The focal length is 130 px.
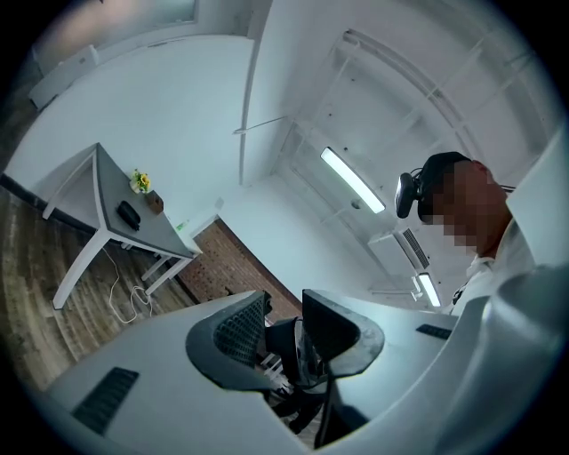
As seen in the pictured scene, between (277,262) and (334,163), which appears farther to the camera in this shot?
(277,262)

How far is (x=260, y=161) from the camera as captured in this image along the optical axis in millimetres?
2339

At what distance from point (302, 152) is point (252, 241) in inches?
78.09

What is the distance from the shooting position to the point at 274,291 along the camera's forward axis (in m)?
2.538

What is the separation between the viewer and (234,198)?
2.668m

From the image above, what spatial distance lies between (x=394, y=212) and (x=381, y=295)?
7.925ft

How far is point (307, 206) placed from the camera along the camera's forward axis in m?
3.125

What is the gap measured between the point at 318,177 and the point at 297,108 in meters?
1.302

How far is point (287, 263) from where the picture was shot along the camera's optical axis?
8.576 feet

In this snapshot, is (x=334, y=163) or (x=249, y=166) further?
(x=249, y=166)

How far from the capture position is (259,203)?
2.803m

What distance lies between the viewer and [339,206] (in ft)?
8.681

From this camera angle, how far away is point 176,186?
4.483 feet

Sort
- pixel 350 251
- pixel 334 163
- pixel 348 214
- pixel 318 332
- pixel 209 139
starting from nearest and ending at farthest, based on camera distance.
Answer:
pixel 318 332
pixel 209 139
pixel 334 163
pixel 348 214
pixel 350 251

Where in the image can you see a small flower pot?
(140,182)

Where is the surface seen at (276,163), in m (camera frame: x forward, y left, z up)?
(2.882, 0.137, 1.439)

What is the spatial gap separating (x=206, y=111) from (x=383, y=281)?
15.143 feet

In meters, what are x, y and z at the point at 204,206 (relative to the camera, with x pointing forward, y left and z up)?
(2.218, 1.407, 0.374)

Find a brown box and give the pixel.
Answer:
(156,203)
